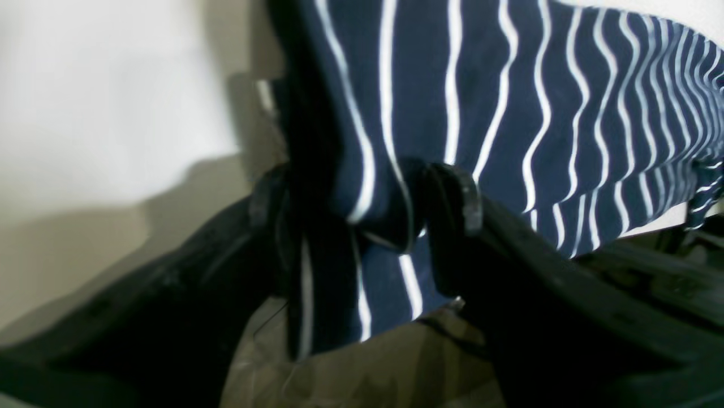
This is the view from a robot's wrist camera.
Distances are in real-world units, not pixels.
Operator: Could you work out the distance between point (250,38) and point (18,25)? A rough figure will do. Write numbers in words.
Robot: two inches
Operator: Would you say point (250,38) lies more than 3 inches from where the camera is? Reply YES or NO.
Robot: YES
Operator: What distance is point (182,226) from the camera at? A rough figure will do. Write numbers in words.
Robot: four inches
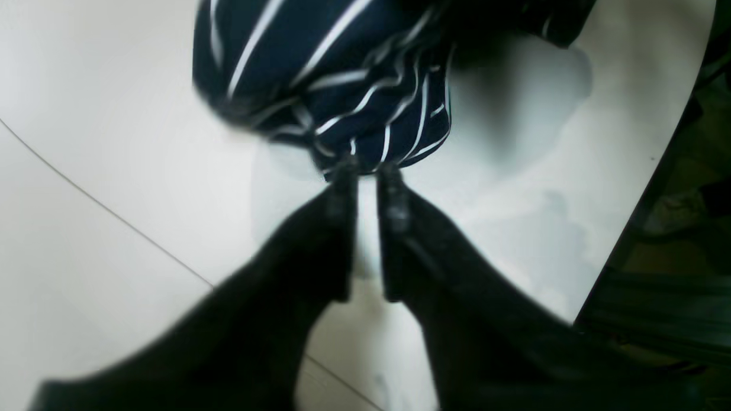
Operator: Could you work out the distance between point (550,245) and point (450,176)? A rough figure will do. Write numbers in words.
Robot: four inches
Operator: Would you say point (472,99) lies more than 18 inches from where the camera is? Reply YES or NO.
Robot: NO
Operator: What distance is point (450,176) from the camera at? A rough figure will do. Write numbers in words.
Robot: ten inches
